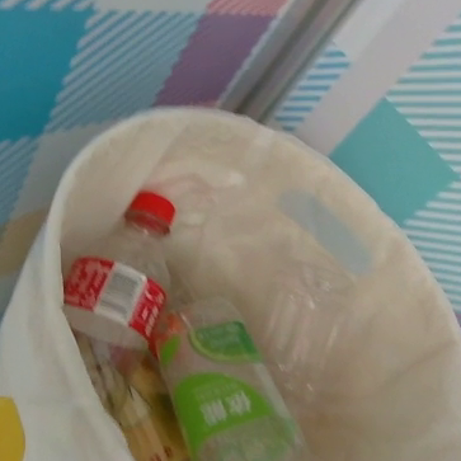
Q1. If a box is put right beside the green-labelled bottle at (224, 417) on its right-hand side in the picture, is it horizontally closer to the red-labelled bottle at (116, 296) than the green-labelled bottle at (224, 417) is?
A1. No

Q2. Would denying that the red-labelled bottle at (116, 296) is to the right of the green-labelled bottle at (224, 417) be a mistake?
A2. No

Q3. Counting pixel rows from the top of the image, which of the green-labelled bottle at (224, 417) or the red-labelled bottle at (116, 296) has the higher row index?
A3. The green-labelled bottle

